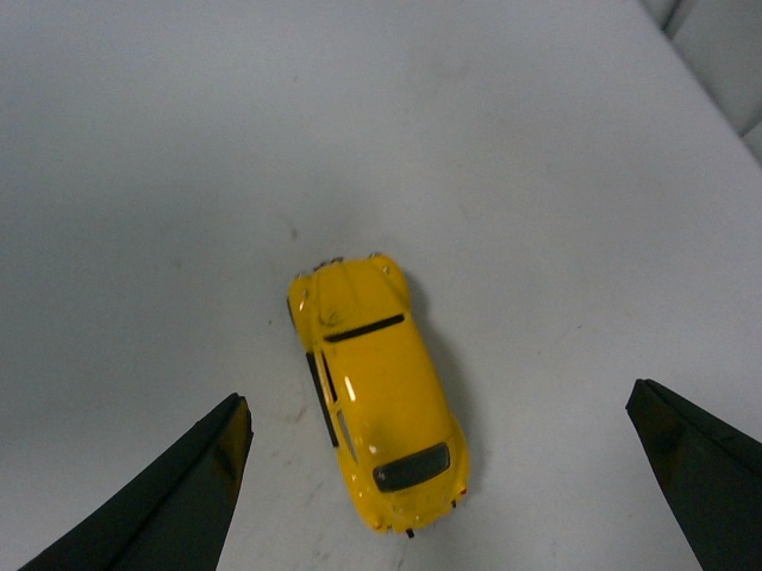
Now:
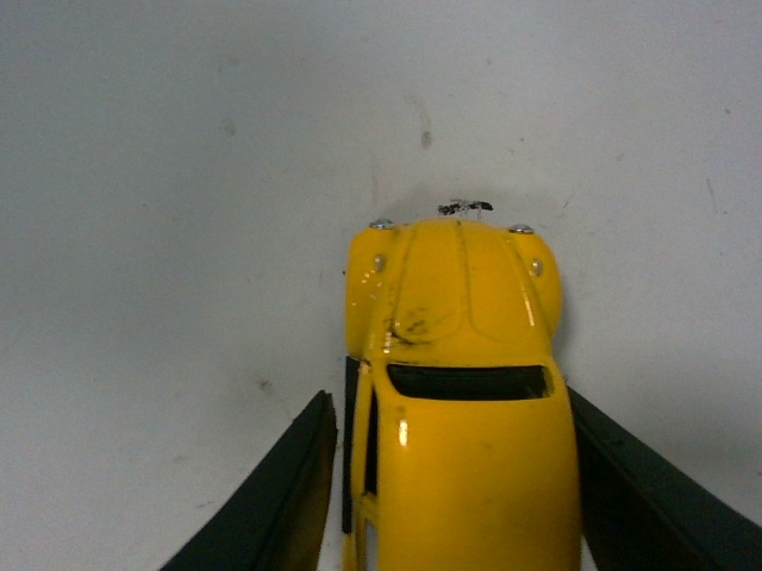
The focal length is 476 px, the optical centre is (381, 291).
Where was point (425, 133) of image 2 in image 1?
[293, 231]
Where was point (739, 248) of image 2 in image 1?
[488, 236]
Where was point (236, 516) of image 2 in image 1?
on the gripper
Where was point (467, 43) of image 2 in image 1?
[301, 174]
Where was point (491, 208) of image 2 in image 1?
[342, 260]
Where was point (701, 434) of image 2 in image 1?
[499, 342]
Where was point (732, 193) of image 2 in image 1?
[475, 208]
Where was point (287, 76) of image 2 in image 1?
[201, 224]
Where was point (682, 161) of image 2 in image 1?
[442, 200]
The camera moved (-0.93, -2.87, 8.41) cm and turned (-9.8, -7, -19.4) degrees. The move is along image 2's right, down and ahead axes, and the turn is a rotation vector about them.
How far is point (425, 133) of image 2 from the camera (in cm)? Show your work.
Same point in image 1: (293, 231)
Lens distortion: small
Without the rotation = (293, 231) rotated by (9.8, 7, 19.4) degrees = (388, 131)
Disparity in x = 388 - 425 = -37 px
Pixels from centre = 388 - 381 = 7 px
Depth = (focal length × move right - pixels from centre × move ahead) / disparity = (476 × (-0.93) - 7 × 8.41) / (-37) = (-442.68 - 58.87) / (-37) = -501.55 / (-37) = 13.6 cm
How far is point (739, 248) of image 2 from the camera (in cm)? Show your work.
Same point in image 1: (488, 236)
Lens distortion: small
Without the rotation = (488, 236) rotated by (9.8, 7, 19.4) degrees = (582, 201)
Disparity in x = 582 - 739 = -157 px
Pixels from centre = 582 - 381 = 201 px
Depth = (focal length × move right - pixels from centre × move ahead) / disparity = (476 × (-0.93) - 201 × 8.41) / (-157) = (-442.68 - 1690.41) / (-157) = -2133.09 / (-157) = 13.6 cm
